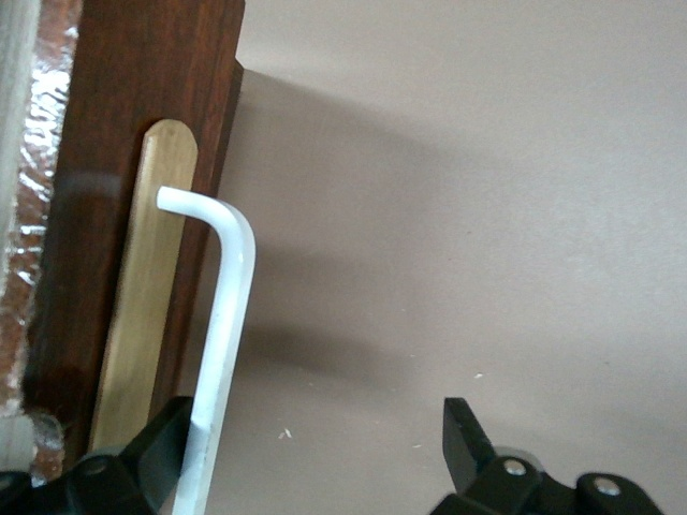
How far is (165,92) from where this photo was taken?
0.446 ft

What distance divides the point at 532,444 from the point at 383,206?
17.7 centimetres

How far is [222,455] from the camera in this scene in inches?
11.44

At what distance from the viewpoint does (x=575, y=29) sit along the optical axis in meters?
0.245

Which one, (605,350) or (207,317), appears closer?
(605,350)

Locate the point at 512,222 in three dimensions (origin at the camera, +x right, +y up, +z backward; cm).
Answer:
(10.2, 2.4, -25.5)

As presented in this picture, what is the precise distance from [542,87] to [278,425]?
0.275 metres

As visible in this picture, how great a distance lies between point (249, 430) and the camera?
0.287 metres

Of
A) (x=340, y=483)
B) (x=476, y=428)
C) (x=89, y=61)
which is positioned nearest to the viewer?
(x=89, y=61)

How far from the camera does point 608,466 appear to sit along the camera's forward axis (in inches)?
9.92

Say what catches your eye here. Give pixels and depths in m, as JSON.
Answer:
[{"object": "handle", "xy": [220, 343], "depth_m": 0.132}]

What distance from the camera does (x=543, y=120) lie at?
0.250 metres

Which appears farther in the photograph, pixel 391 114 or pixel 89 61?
pixel 391 114

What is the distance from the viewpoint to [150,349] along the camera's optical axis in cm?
15.3

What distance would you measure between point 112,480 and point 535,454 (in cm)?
24.6

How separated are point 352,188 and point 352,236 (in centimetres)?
3.1

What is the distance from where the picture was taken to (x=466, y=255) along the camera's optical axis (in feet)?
0.853

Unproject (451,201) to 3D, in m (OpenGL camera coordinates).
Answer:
(0.065, 0.038, -0.260)
